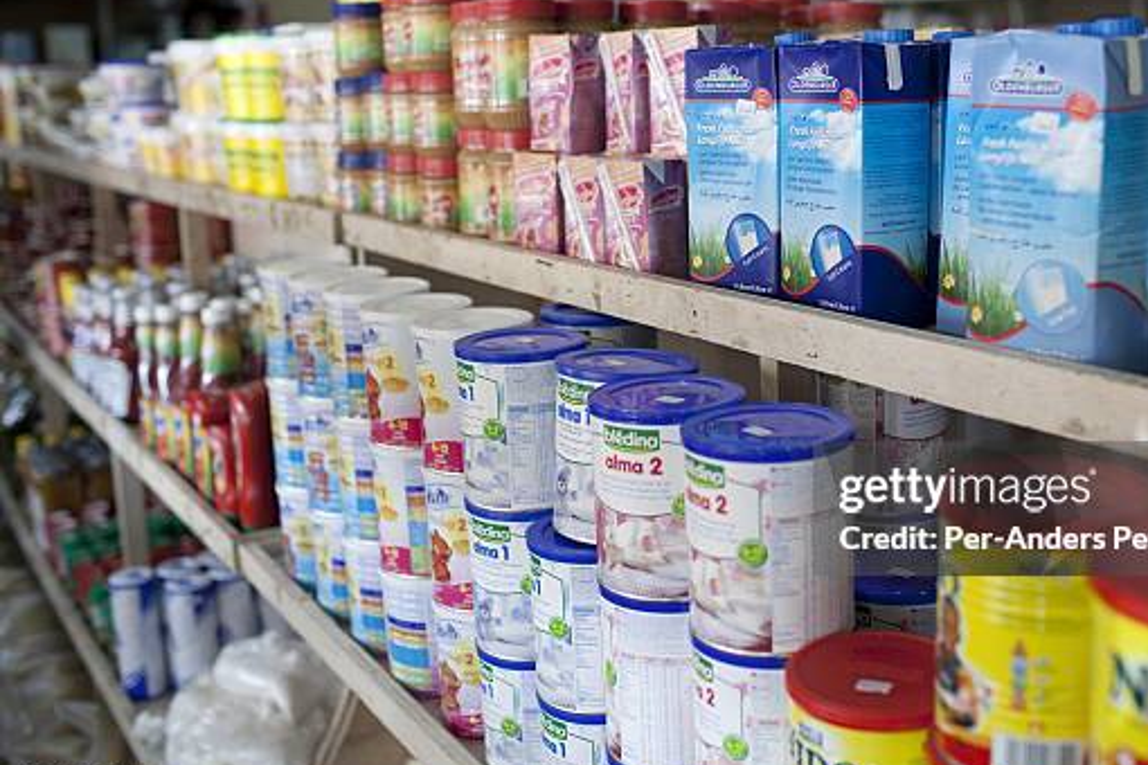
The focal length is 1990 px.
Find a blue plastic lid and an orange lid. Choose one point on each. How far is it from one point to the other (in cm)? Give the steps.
Blue plastic lid: at (768, 433), depth ≈ 128.6 cm
Orange lid: at (865, 680), depth ≈ 122.9 cm
Gap across the image ≈ 16.2 cm
Depth gap = 128.6 - 122.9 = 5.7 cm
Total distance = sqrt(gap across the image^2 + depth gap^2) = sqrt(16.2^2 + 5.7^2) = 17.2 cm
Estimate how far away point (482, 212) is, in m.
1.770
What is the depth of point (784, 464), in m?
1.236
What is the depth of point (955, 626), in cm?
112.8
